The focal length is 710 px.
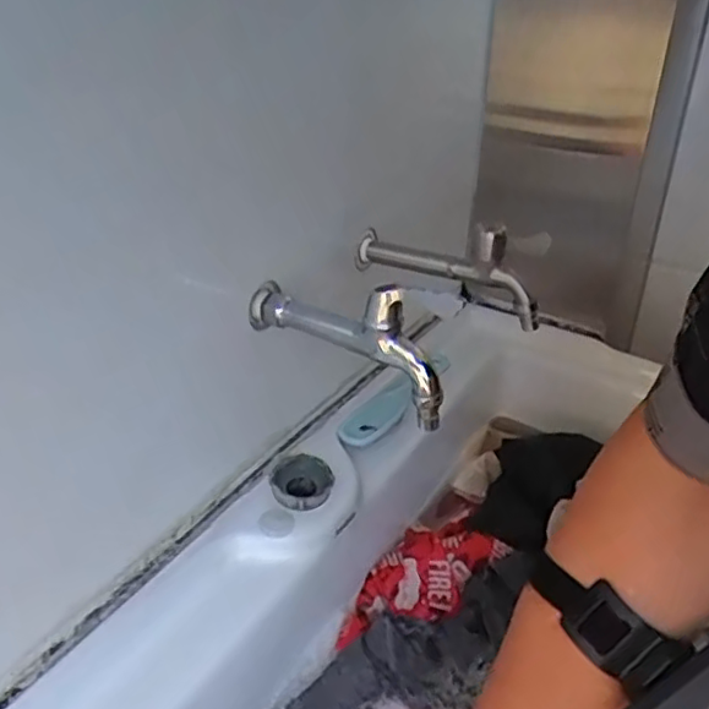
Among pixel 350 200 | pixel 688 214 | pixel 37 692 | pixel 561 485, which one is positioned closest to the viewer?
pixel 37 692

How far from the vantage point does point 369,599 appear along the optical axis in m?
0.653

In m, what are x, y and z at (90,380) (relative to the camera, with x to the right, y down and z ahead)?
(-0.198, 0.019, 0.532)

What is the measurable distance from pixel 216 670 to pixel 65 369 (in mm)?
239

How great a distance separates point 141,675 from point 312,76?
0.451 m

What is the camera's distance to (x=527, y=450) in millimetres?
800

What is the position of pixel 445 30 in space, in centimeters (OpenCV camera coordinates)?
(9.2, -32.9, 71.4)

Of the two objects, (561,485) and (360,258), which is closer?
(360,258)

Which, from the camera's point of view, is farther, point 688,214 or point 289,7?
point 688,214

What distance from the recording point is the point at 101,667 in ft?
1.562

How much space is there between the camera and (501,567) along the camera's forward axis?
2.174 ft

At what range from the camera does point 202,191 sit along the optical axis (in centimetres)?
47.2

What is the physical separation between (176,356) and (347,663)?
284 mm

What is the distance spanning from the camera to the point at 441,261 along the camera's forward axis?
0.623 m

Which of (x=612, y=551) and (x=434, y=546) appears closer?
(x=612, y=551)

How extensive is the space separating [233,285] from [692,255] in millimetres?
704

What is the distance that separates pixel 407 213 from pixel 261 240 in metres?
0.219

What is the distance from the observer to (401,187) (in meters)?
0.719

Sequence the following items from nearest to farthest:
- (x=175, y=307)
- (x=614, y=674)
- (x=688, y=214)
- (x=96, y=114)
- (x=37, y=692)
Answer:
(x=96, y=114) < (x=614, y=674) < (x=37, y=692) < (x=175, y=307) < (x=688, y=214)

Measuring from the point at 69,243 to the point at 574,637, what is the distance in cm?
36.2

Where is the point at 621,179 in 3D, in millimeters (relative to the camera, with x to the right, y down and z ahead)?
(378, -248, 1001)

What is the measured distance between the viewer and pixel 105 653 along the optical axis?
1.582ft

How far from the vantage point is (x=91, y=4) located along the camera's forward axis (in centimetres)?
23.7
